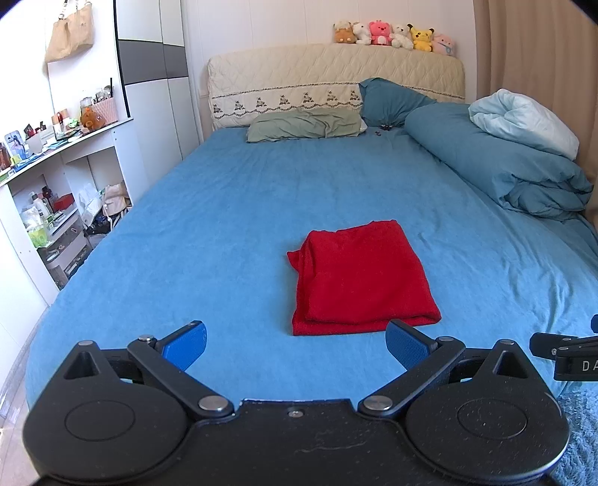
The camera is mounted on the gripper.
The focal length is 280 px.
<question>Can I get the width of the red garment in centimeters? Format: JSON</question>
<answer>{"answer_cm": 23.0}</answer>
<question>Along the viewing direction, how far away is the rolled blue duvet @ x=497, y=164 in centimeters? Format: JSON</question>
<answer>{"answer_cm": 66.7}</answer>
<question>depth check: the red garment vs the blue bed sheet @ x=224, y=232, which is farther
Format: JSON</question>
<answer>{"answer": "blue bed sheet"}</answer>
